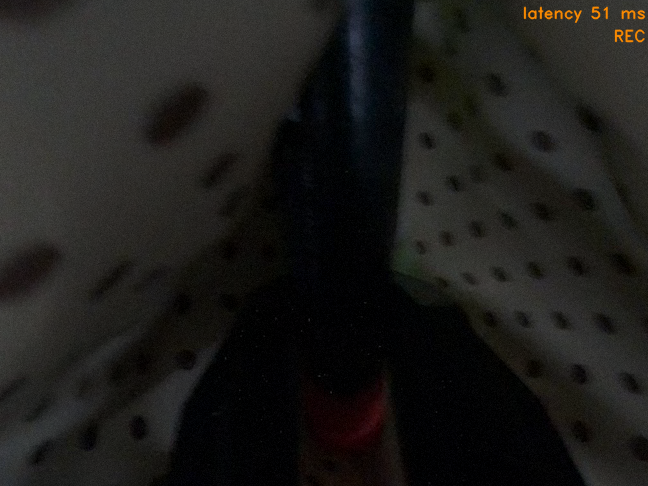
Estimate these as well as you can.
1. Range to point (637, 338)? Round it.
4 inches.
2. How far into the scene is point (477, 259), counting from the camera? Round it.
5 inches.
